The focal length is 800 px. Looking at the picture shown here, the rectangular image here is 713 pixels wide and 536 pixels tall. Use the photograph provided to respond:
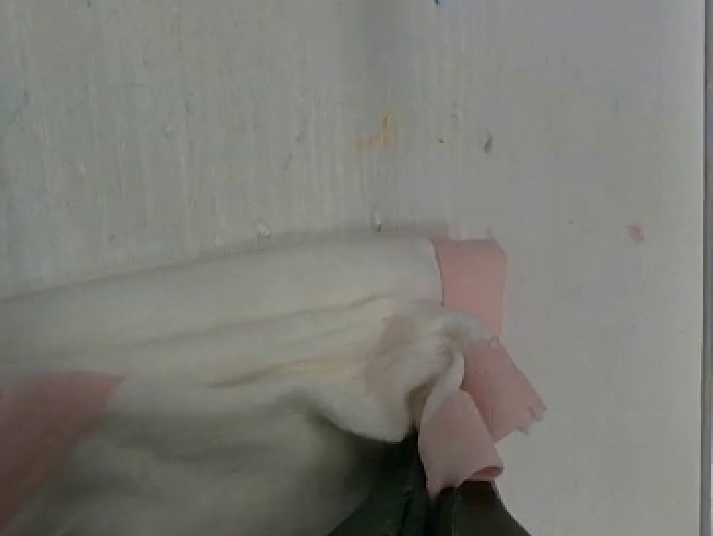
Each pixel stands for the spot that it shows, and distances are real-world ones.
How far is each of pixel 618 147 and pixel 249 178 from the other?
0.117 m

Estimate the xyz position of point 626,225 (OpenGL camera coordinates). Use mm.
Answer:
(73, 12, -209)

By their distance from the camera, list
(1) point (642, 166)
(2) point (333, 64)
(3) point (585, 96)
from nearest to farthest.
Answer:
1. (2) point (333, 64)
2. (3) point (585, 96)
3. (1) point (642, 166)

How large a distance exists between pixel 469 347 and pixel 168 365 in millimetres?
56

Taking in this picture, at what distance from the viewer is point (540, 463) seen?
0.607ft

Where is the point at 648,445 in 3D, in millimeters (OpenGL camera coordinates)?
(87, -53, -225)

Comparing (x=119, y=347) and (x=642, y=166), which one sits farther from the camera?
(x=642, y=166)

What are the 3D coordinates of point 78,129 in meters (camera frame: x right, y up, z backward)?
(-0.034, 0.017, -0.108)

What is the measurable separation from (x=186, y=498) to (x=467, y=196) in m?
0.080

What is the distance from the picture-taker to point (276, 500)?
0.129 metres

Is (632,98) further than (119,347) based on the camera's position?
Yes

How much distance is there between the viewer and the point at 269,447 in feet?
0.420

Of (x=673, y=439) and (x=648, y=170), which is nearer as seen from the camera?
(x=648, y=170)

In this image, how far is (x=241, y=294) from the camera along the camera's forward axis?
0.122m

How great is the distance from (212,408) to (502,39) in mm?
98

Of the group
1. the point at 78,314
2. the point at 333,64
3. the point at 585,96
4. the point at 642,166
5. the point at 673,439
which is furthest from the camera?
the point at 673,439

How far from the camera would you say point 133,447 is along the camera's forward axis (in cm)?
11.4

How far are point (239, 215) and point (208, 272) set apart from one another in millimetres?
11

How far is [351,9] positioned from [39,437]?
0.270ft

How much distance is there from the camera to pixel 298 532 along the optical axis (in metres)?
0.132

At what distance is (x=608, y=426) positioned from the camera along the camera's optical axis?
0.207 metres

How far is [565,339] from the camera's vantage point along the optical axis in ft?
0.626

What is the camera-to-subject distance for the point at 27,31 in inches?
4.06
